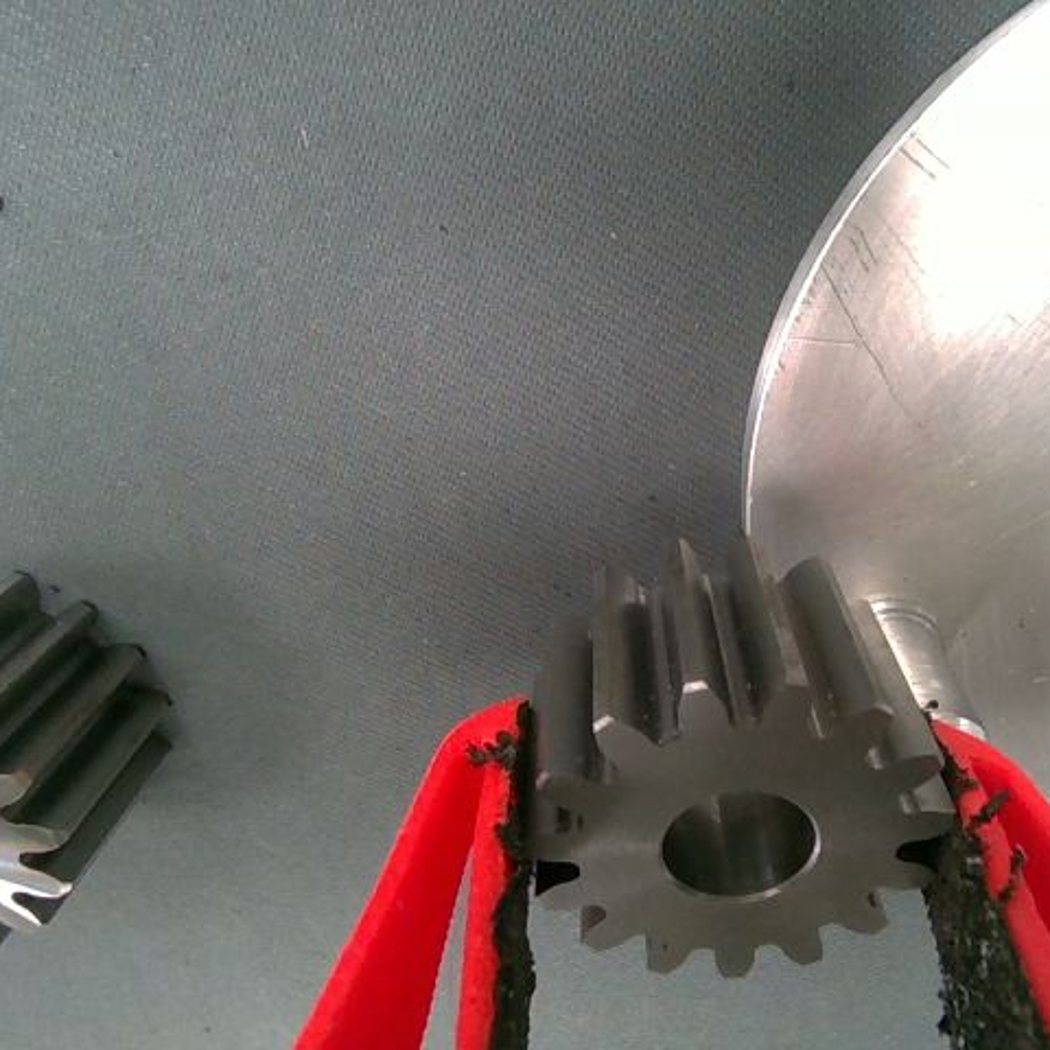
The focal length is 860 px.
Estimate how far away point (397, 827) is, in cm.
15.4
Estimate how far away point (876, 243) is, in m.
0.103
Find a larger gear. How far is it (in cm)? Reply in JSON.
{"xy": [738, 753], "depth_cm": 7.7}
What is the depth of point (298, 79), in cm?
10.0
